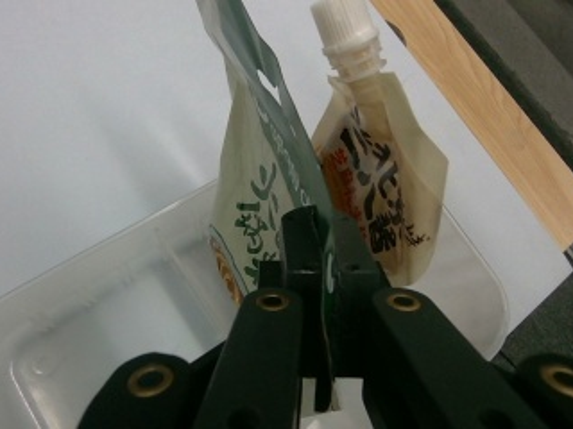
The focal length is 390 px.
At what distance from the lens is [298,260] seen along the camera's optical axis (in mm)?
85

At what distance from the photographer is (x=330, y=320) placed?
3.13 inches

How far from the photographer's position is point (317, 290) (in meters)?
0.080

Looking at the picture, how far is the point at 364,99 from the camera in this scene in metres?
0.134

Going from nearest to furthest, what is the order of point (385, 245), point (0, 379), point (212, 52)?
point (385, 245) → point (0, 379) → point (212, 52)

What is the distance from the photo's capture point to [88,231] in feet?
0.772

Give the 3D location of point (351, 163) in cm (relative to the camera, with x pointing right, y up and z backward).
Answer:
(3.0, 2.3, -17.9)

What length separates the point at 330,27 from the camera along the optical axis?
0.123m

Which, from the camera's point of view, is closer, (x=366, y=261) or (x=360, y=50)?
(x=366, y=261)

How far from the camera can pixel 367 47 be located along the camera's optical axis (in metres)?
0.123

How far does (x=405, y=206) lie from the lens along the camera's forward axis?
130 millimetres

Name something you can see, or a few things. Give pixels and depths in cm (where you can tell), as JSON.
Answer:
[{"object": "flat green-and-cream sachet", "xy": [260, 151]}, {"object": "white cap", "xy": [344, 22], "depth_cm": 12.1}]

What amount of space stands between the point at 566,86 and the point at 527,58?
0.514 feet

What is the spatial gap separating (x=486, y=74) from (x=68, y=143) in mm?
371

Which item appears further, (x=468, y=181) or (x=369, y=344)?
(x=468, y=181)

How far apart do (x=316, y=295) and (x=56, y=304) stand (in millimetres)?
198

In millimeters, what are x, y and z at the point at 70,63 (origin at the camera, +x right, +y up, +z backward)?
(-149, 105, -264)
